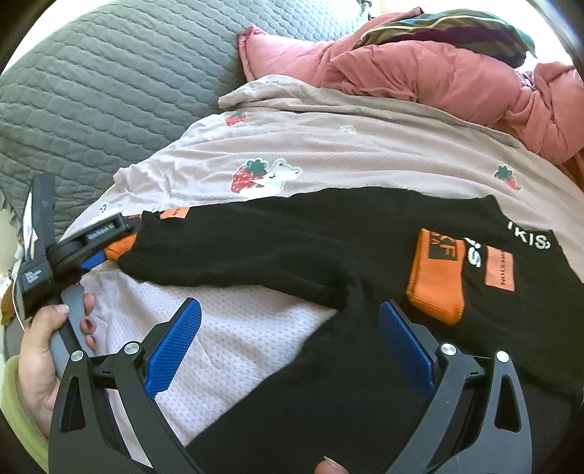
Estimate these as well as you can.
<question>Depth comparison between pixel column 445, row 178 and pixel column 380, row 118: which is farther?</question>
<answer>Pixel column 380, row 118</answer>
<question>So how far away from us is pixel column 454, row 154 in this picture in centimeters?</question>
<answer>28.1 centimetres</answer>
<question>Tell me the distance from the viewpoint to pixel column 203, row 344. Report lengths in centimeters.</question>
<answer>15.4 centimetres</answer>
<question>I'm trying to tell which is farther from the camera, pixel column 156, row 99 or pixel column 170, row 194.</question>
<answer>Pixel column 156, row 99</answer>
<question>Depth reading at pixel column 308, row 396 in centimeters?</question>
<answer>12.0 centimetres</answer>
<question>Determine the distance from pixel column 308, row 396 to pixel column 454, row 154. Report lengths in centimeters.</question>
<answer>39.4 centimetres</answer>
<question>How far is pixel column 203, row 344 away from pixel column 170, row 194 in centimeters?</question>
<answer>27.1 centimetres</answer>
